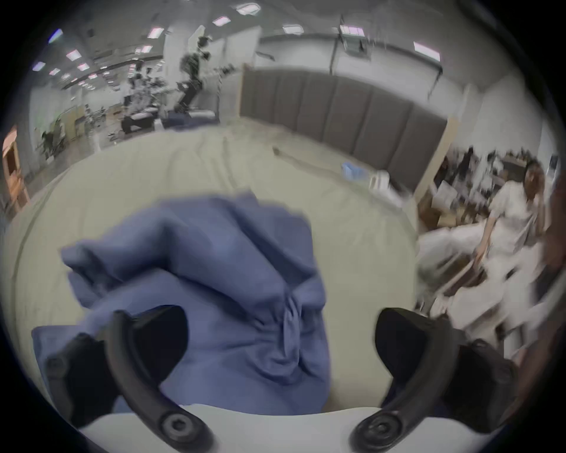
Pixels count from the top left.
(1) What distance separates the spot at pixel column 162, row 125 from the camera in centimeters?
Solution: 60.2
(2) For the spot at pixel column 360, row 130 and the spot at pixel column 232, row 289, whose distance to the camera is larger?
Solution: spot at pixel column 360, row 130
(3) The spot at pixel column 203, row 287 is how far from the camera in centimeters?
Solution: 15.2
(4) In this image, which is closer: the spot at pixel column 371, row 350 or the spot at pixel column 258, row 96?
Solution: spot at pixel column 371, row 350
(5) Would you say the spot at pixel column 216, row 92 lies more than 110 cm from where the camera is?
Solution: Yes.
